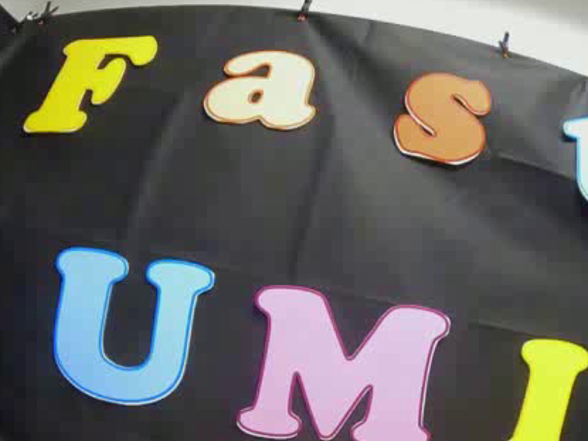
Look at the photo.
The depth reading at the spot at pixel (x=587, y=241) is 0.84 metres.
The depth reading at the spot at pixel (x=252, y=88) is 0.96 metres.
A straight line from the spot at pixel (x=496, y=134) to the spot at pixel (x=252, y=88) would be 0.53 metres long.
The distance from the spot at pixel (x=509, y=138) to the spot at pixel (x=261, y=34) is 0.62 metres.
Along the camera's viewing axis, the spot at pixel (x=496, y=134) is 0.93 metres out.
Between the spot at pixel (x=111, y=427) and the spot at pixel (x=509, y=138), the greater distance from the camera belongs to the spot at pixel (x=509, y=138).
